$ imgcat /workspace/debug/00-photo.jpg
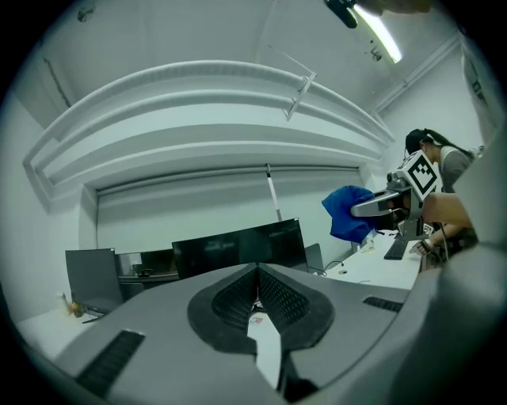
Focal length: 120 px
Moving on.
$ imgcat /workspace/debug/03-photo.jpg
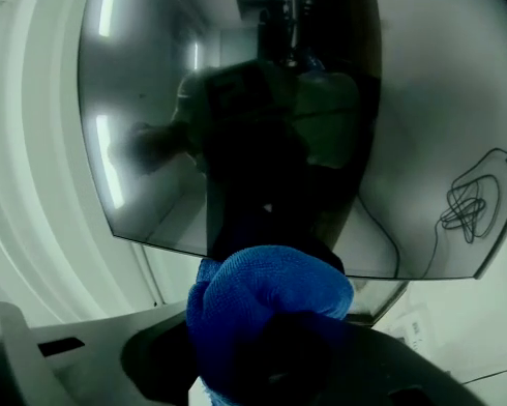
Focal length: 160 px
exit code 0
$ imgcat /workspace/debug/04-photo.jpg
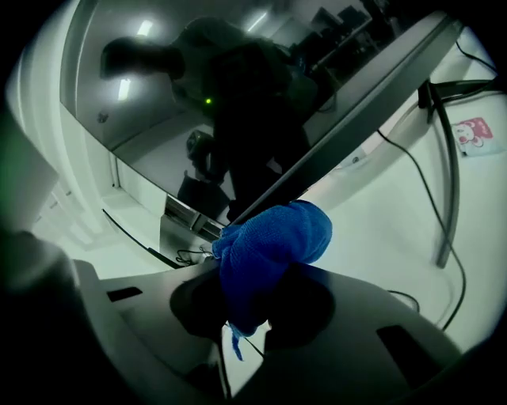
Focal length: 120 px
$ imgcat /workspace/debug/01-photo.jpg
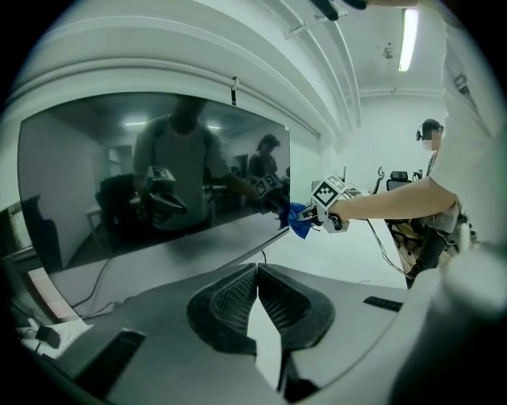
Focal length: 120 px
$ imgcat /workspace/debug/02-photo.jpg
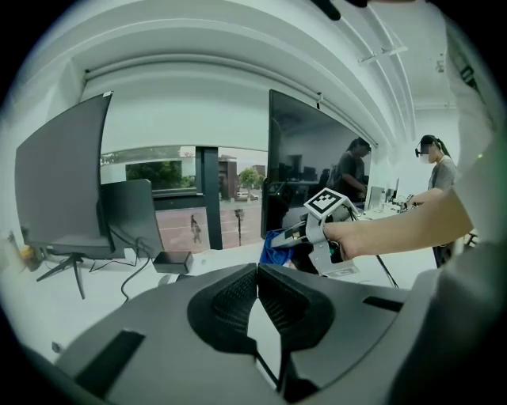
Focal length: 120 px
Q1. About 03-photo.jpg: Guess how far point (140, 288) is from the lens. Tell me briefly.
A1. In camera coordinates, point (140, 288) has a depth of 779 millimetres.

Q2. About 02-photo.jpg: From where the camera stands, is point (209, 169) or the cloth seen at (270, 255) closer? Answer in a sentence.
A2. In the comparison between point (209, 169) and the cloth seen at (270, 255), the closer to the camera is the cloth seen at (270, 255).

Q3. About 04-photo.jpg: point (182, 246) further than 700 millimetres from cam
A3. No

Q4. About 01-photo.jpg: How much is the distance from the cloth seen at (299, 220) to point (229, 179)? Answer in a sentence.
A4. The cloth seen at (299, 220) and point (229, 179) sit about 289 millimetres from each other.

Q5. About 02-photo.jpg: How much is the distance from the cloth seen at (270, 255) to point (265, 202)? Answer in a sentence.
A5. The distance from the cloth seen at (270, 255) to point (265, 202) is 124 millimetres.

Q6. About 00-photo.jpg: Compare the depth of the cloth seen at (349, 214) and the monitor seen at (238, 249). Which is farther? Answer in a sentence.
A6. Measured from the camera, the farther of the cloth seen at (349, 214) and the monitor seen at (238, 249) is the monitor.

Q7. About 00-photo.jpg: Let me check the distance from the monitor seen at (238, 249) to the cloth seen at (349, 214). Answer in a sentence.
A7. Taking depth into account, the monitor seen at (238, 249) and the cloth seen at (349, 214) are 463 millimetres apart.

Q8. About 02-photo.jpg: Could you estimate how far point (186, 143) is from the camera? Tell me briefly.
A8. The distance from the camera to point (186, 143) is 530 millimetres.

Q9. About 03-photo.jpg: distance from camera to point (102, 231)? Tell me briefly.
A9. Along the camera's viewing axis, point (102, 231) is 529 millimetres out.

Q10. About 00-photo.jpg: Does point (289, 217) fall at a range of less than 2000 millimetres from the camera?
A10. Yes

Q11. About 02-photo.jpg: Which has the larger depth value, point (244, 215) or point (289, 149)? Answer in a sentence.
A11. Checking point (244, 215) against point (289, 149), the farther from the camera turns out to be point (244, 215).

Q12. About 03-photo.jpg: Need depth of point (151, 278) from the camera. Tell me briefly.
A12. The camera sees point (151, 278) at a depth of 821 millimetres.

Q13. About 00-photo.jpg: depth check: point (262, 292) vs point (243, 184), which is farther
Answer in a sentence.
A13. Comparing point (243, 184) and point (262, 292), the more distant object is point (243, 184).

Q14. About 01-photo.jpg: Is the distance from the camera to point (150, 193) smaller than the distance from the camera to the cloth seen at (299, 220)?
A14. Yes

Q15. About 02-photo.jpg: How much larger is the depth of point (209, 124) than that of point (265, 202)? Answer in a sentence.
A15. The distance from the camera to point (209, 124) exceeds that to point (265, 202) by 266 millimetres.

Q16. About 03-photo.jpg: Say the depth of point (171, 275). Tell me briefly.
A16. Measured from the camera, point (171, 275) is 778 millimetres away.

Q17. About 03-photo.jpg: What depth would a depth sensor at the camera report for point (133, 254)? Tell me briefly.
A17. In camera coordinates, point (133, 254) has a depth of 724 millimetres.

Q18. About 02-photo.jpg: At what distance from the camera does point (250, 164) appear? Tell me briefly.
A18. In camera coordinates, point (250, 164) has a depth of 754 millimetres.

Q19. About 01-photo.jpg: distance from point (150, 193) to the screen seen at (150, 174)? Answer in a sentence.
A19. The segment joining point (150, 193) and the screen seen at (150, 174) has a length of 29 millimetres.

